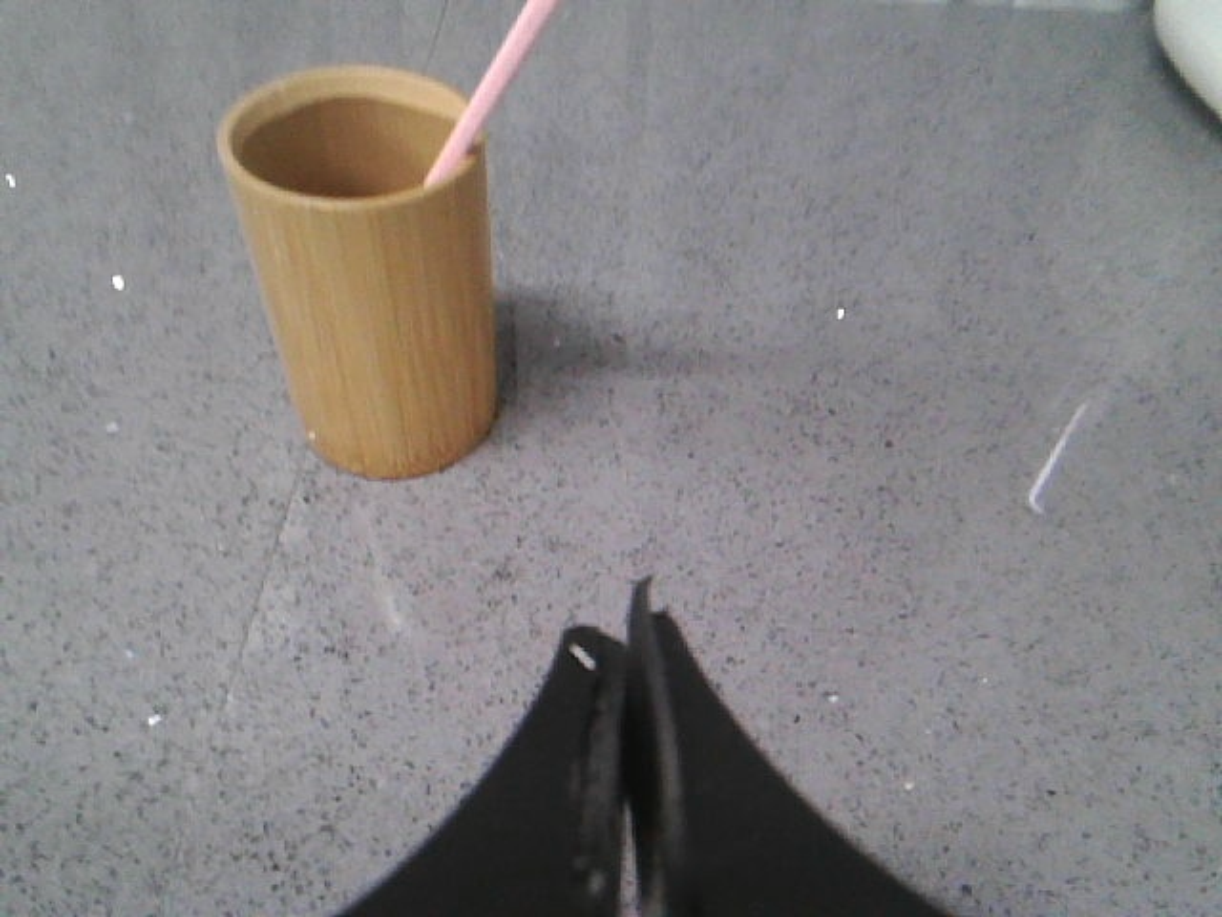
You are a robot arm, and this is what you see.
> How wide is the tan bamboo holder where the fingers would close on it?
7.7 cm
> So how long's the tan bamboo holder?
14.6 cm
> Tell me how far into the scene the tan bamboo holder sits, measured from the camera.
28.7 cm
